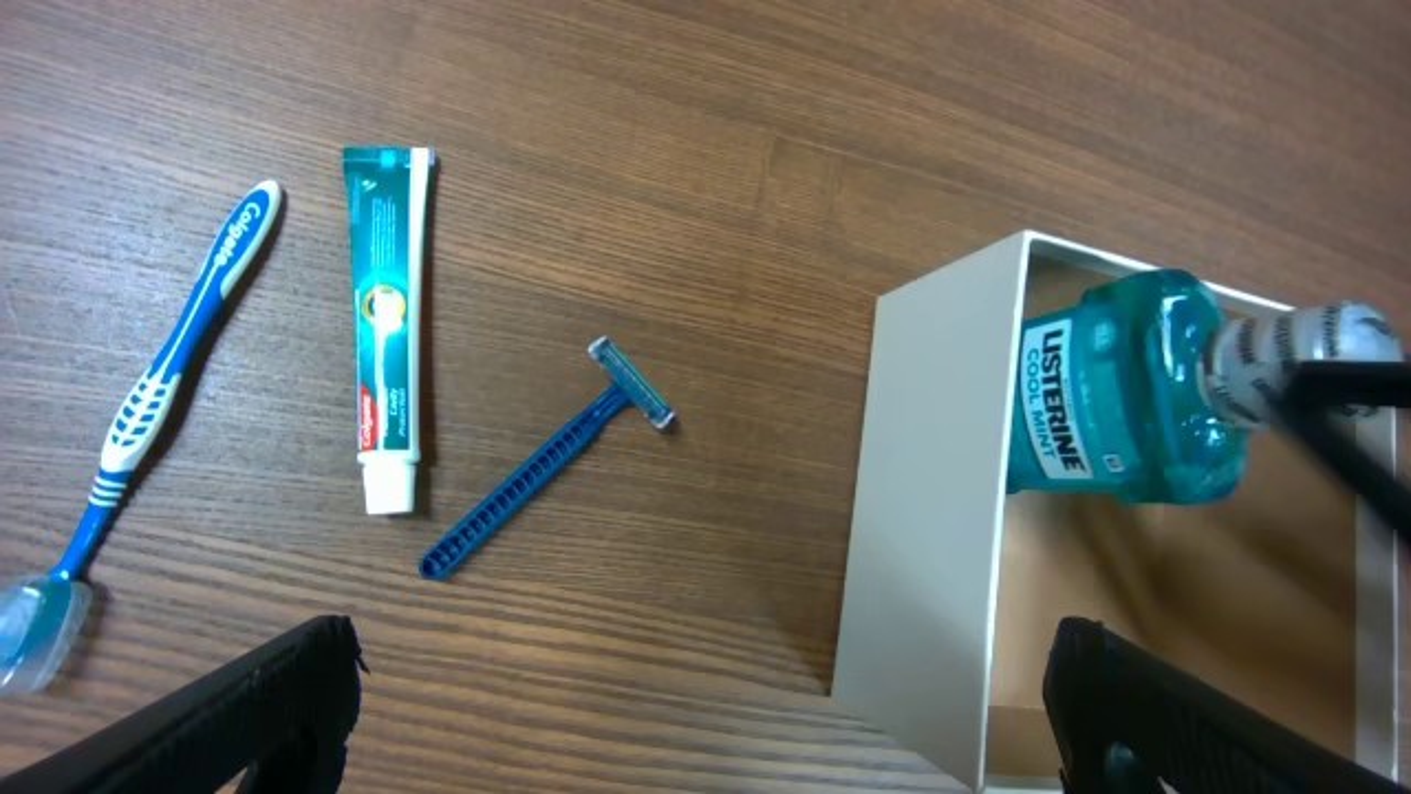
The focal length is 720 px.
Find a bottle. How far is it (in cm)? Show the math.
Location: (1149, 382)
Opposite edges: (1196, 500), (1214, 298)
Size in the image = sqrt((1214 - 1196)**2 + (500 - 298)**2) = 203 px
True size ~ 6.3 cm
Depth = focal length * true size / size in the image = 720 * 6.3 / 203 = 22.3 cm
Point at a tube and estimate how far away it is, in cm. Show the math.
Location: (384, 168)
Opposite edges: (389, 148), (389, 512)
Size in the image = 512 - 148 = 364 px
True size ~ 14.1 cm
Depth = focal length * true size / size in the image = 720 * 14.1 / 364 = 27.9 cm
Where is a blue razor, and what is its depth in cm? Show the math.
Location: (629, 393)
Opposite edges: (436, 579), (640, 374)
Size in the image = sqrt((640 - 436)**2 + (579 - 374)**2) = 289 px
True size ~ 10.9 cm
Depth = focal length * true size / size in the image = 720 * 10.9 / 289 = 27.2 cm
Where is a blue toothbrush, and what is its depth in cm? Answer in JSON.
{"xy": [47, 603], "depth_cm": 22.8}
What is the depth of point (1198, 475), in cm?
21.5
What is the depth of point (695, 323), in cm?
31.5
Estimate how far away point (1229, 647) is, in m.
0.33
